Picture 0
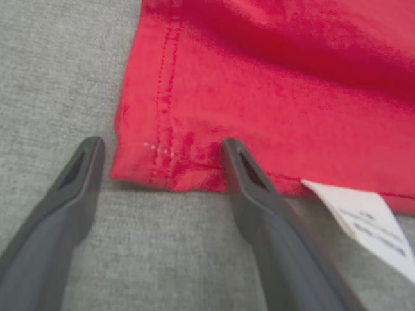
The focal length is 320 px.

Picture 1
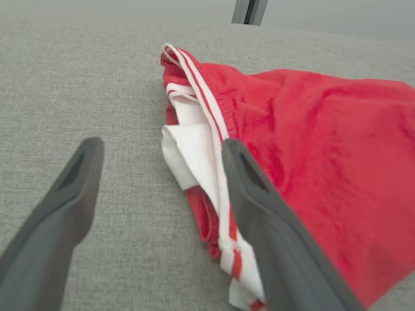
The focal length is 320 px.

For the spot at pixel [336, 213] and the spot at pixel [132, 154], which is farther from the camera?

the spot at pixel [132, 154]

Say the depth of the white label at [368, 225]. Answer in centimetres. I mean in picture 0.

9.3 cm

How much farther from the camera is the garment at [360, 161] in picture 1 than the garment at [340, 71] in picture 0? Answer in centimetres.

4.7 cm

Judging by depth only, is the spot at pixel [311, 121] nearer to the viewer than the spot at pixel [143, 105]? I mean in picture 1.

yes

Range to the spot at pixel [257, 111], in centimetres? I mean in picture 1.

19.5 cm

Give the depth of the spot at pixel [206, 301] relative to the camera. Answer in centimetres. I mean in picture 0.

8.7 cm

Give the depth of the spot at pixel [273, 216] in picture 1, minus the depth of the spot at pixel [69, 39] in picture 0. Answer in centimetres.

-3.8 cm

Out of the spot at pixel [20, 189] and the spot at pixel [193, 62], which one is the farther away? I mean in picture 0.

the spot at pixel [193, 62]

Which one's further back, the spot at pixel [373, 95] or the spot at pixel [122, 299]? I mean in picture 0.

the spot at pixel [373, 95]

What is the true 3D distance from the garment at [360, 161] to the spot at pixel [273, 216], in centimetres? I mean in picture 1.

12.4 cm

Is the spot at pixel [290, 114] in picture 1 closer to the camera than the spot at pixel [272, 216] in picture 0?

no

